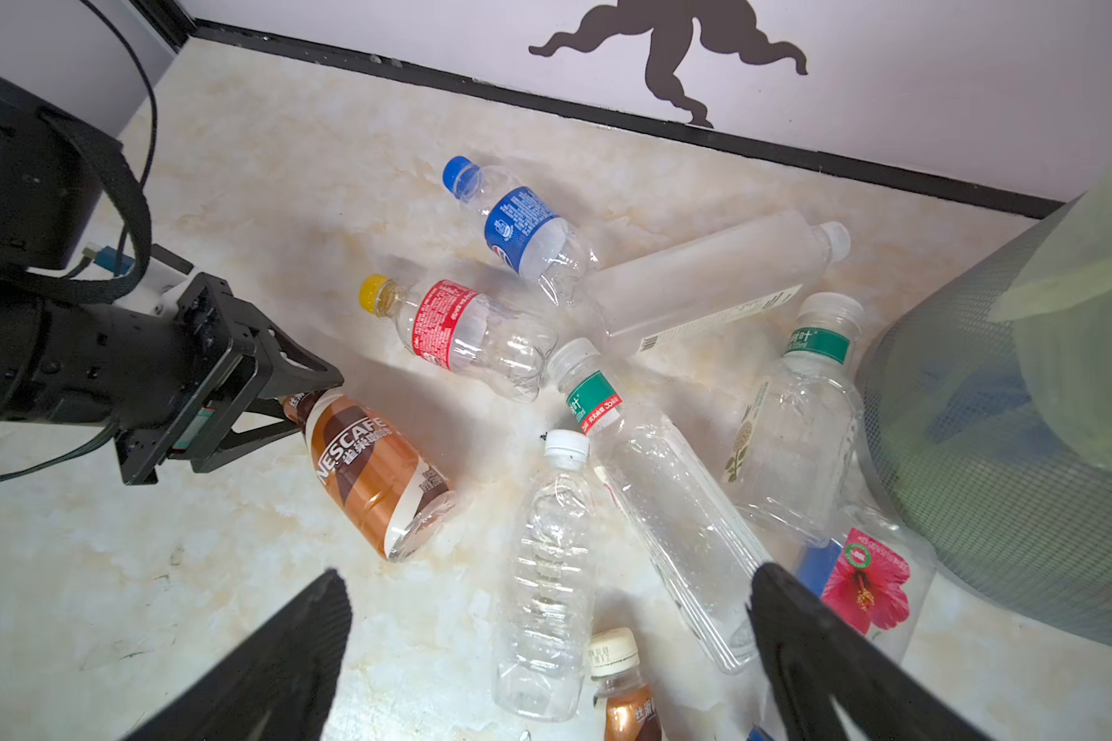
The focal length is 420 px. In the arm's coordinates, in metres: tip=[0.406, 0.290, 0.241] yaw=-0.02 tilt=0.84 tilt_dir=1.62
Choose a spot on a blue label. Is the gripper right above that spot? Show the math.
Blue label: pixel (522, 212)
Spot straight below the gripper: (569, 544)
Error right in the image ≈ -0.028 m
Error up in the image ≈ 0.222 m
Image right, in the arm's axes = (cos(yaw), sin(yaw)) = (cos(-0.02), sin(-0.02)) = (1.000, -0.020)
Image up, in the arm's axes = (-sin(yaw), cos(yaw)) = (0.020, 1.000)
Move = error right × image right + error up × image up = -0.028 × (1.000, -0.020) + 0.222 × (0.020, 1.000) = (-0.024, 0.223) m
Target = tip + move = (0.406, 0.290) + (-0.024, 0.223) = (0.382, 0.513) m
Length of the move = √((-0.024)² + 0.223²) = 0.224 m
Lined up (within 0.02 m)? 0.224 ≥ 0.02, so no
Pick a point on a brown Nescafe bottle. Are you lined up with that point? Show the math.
Brown Nescafe bottle: pixel (394, 495)
Spot straight below the gripper: (569, 544)
Error right in the image ≈ -0.103 m
Error up in the image ≈ 0.029 m
Image right, in the arm's axes = (cos(yaw), sin(yaw)) = (cos(-0.02), sin(-0.02)) = (1.000, -0.020)
Image up, in the arm's axes = (-sin(yaw), cos(yaw)) = (0.020, 1.000)
Move = error right × image right + error up × image up = -0.103 × (1.000, -0.020) + 0.029 × (0.020, 1.000) = (-0.102, 0.031) m
Target = tip + move = (0.406, 0.290) + (-0.102, 0.031) = (0.304, 0.321) m
Length of the move = √((-0.102)² + 0.031²) = 0.107 m
Lined up (within 0.02 m)? 0.107 ≥ 0.02, so no
